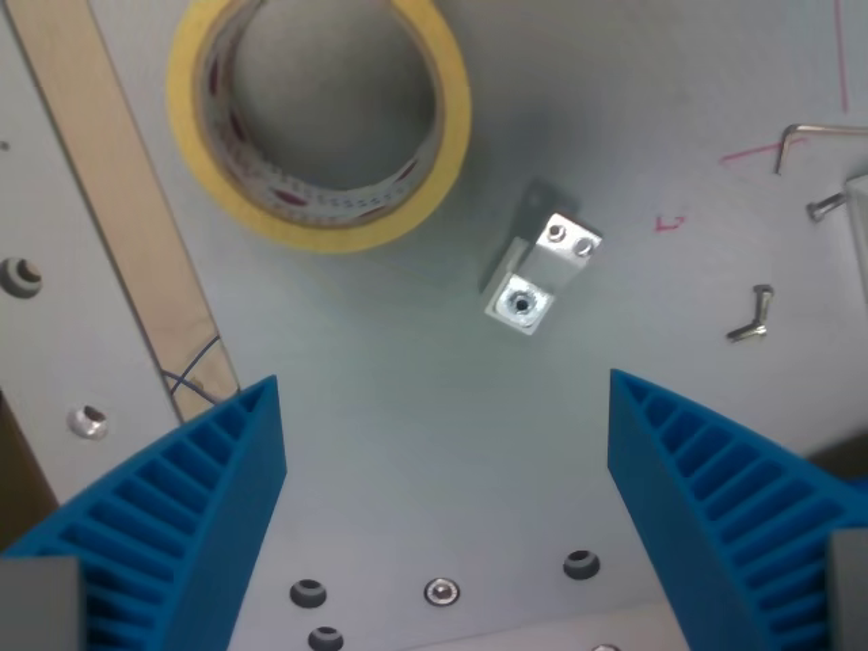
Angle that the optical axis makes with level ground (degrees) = 67 deg
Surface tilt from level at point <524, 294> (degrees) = 1 deg
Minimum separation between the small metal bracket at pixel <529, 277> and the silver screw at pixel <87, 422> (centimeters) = 18.1 cm
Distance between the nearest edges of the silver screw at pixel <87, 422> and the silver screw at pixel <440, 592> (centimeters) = 17.1 cm
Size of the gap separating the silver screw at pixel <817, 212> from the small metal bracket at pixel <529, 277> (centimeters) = 9.3 cm
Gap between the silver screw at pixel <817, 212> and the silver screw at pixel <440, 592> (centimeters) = 23.7 cm
